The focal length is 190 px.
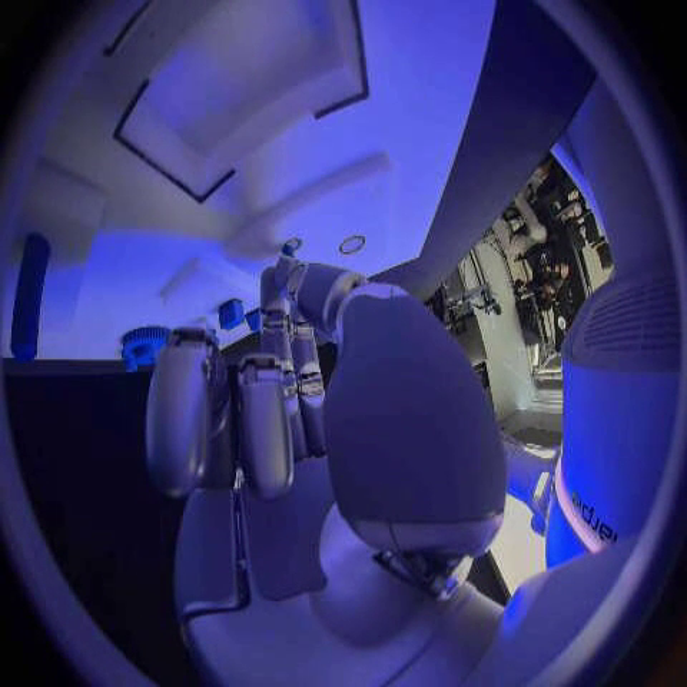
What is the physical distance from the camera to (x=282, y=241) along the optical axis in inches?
4.61

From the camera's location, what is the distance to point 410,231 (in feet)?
0.546

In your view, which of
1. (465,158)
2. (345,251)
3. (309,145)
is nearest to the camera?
(309,145)

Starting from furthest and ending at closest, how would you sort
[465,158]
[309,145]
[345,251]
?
[345,251]
[465,158]
[309,145]

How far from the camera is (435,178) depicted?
4.19 inches

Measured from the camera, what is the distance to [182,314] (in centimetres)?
14.1

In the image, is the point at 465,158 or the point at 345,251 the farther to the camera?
the point at 345,251

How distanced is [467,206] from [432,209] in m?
0.052

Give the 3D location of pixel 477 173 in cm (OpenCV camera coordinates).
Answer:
(11.3, -11.1, 10.9)

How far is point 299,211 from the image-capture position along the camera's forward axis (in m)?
0.099

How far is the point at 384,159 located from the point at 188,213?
0.105 metres

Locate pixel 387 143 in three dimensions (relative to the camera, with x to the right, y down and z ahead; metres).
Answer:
(0.025, -0.082, 0.077)

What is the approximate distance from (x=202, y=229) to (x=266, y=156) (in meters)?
0.050

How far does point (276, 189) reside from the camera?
0.278 ft

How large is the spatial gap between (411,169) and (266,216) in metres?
0.090

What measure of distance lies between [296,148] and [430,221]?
14.3 cm

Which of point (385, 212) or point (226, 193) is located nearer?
point (226, 193)

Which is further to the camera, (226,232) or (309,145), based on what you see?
(226,232)

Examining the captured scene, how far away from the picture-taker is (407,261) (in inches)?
9.39

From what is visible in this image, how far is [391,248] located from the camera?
188mm

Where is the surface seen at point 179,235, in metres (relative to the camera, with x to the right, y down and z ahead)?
(-0.088, -0.048, 0.079)

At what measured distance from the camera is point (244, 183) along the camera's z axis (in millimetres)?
74

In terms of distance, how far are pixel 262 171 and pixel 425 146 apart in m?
0.089
